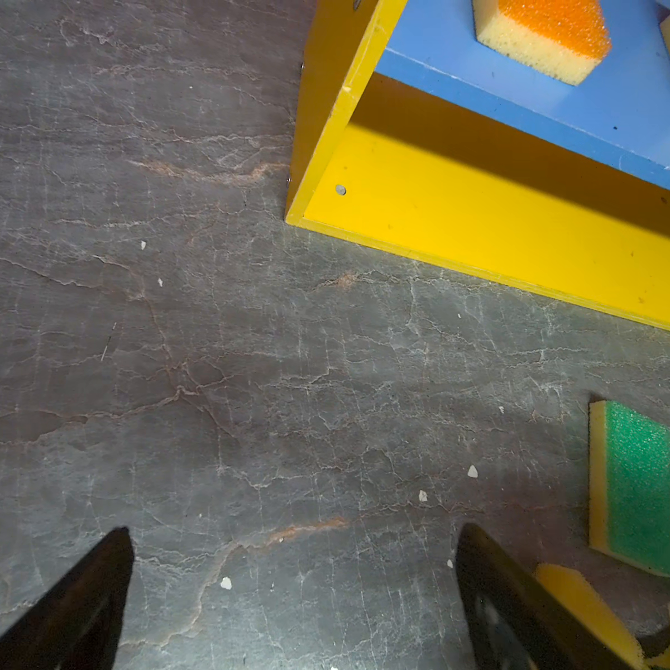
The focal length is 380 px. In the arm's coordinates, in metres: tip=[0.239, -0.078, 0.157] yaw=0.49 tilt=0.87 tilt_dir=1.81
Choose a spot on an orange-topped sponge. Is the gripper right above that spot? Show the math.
Orange-topped sponge: at (549, 33)
Spot straight below the gripper: (219, 513)
Gap right in the picture ~ 0.140 m
Gap up in the picture ~ 0.221 m
Picture right, in the arm's axes = (cos(yaw), sin(yaw)) = (cos(0.49), sin(0.49)) = (0.882, 0.471)
Picture up, in the arm's axes = (-sin(yaw), cos(yaw)) = (-0.471, 0.882)
Move = gap right * picture right + gap up * picture up = 0.140 * (0.882, 0.471) + 0.221 * (-0.471, 0.882) = (0.019, 0.261) m
Goal = tip + move = (0.239, -0.078) + (0.019, 0.261) = (0.258, 0.183) m
Length of the move = sqrt(0.019**2 + 0.261**2) = 0.262 m
Lined up (within 0.02 m)? 0.262 >= 0.02, so no
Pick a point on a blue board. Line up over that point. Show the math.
Blue board: at (620, 119)
Spot straight below the gripper: (219, 513)
Gap right in the picture ~ 0.208 m
Gap up in the picture ~ 0.204 m
Picture right, in the arm's axes = (cos(yaw), sin(yaw)) = (cos(0.49), sin(0.49)) = (0.882, 0.471)
Picture up, in the arm's axes = (-sin(yaw), cos(yaw)) = (-0.471, 0.882)
Move = gap right * picture right + gap up * picture up = 0.208 * (0.882, 0.471) + 0.204 * (-0.471, 0.882) = (0.087, 0.278) m
Goal = tip + move = (0.239, -0.078) + (0.087, 0.278) = (0.326, 0.200) m
Length of the move = sqrt(0.087**2 + 0.278**2) = 0.291 m
Already lined up (within 0.02 m)? 0.291 >= 0.02, so no
